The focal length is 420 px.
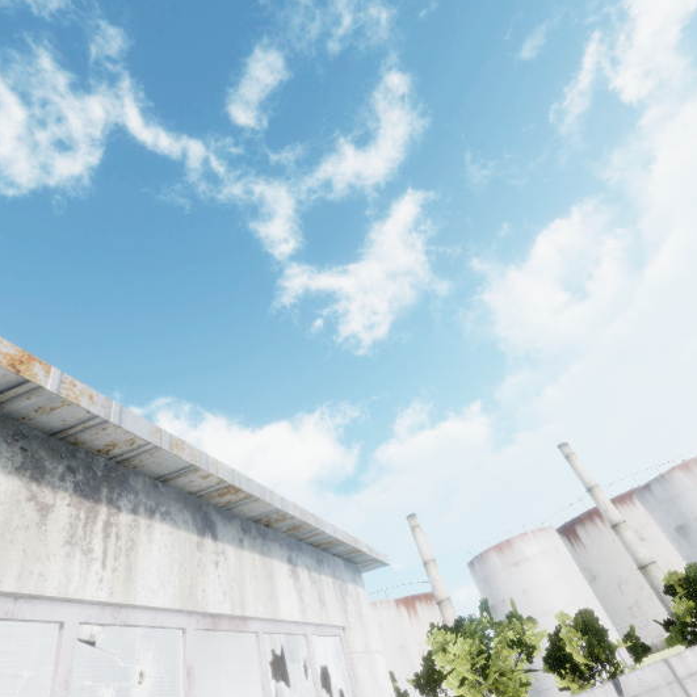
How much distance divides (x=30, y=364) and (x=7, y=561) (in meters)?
1.08

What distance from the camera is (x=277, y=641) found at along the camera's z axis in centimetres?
742

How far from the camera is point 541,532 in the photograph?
181ft

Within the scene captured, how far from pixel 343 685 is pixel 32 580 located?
239 inches

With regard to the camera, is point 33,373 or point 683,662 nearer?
point 33,373

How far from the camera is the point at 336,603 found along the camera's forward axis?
6.13m

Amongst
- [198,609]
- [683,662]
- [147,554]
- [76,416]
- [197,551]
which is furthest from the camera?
[683,662]

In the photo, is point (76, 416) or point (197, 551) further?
point (197, 551)

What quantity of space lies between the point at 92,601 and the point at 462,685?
3355 centimetres

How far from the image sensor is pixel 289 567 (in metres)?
5.29

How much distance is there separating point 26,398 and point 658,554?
333 ft

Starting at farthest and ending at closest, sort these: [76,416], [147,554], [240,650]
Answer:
1. [240,650]
2. [147,554]
3. [76,416]

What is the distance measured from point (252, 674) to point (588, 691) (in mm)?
25467

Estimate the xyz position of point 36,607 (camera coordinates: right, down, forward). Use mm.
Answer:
(-1759, 1454, 2451)

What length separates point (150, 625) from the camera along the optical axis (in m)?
3.11

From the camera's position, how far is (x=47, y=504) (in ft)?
8.92

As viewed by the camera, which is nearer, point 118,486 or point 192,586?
point 118,486

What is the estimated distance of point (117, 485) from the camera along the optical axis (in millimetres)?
3318

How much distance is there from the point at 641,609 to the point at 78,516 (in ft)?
333

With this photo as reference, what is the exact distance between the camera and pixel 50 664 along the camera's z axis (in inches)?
96.5

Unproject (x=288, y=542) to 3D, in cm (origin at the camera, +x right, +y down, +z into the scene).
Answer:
(-78, 251, 556)

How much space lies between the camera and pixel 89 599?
106 inches

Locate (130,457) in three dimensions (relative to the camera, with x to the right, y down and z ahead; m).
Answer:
(-1.71, 0.85, 3.37)
